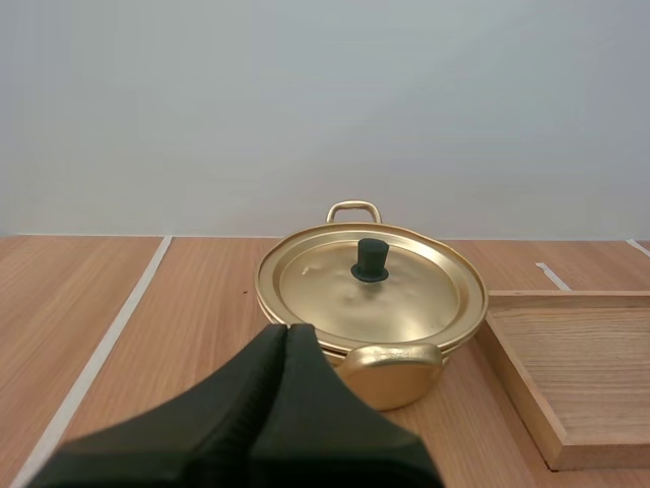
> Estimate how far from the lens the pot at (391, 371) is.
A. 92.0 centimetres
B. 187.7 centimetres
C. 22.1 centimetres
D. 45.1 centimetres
C
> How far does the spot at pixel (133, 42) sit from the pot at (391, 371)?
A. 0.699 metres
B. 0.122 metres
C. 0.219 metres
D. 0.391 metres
D
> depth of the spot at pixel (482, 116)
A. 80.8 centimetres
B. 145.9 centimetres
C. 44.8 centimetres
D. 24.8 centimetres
C
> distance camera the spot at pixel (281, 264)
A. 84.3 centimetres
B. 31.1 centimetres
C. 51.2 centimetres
B
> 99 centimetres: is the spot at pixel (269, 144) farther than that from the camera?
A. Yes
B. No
B
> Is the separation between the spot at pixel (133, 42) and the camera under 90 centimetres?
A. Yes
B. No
A
